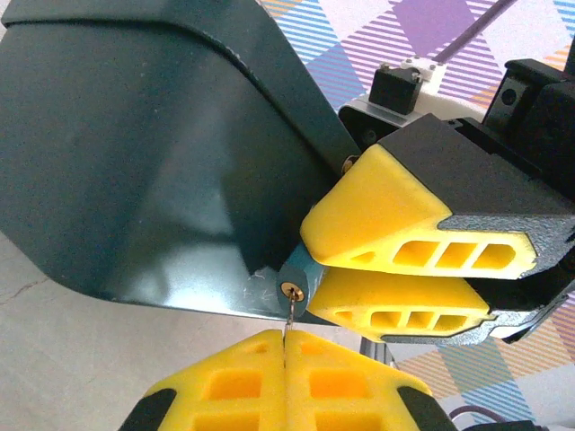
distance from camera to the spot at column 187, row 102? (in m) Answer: 0.079 meters
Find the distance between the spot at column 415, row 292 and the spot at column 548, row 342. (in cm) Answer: 59.7 centimeters
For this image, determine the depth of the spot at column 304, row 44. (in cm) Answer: 57.6 centimeters
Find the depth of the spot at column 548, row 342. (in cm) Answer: 54.6 centimeters
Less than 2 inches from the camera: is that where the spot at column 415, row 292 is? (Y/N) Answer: N
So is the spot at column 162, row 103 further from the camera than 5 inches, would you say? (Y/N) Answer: N
